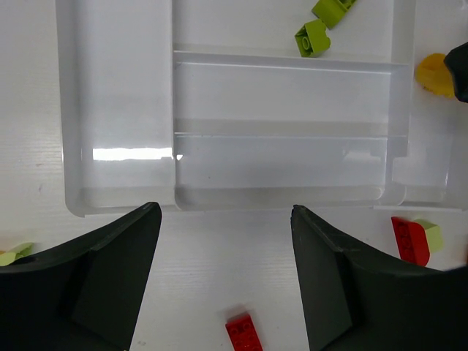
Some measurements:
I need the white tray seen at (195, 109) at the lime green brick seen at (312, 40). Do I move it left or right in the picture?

right

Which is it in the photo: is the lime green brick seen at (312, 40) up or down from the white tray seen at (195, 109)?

up

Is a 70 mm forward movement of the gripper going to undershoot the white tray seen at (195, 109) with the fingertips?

yep

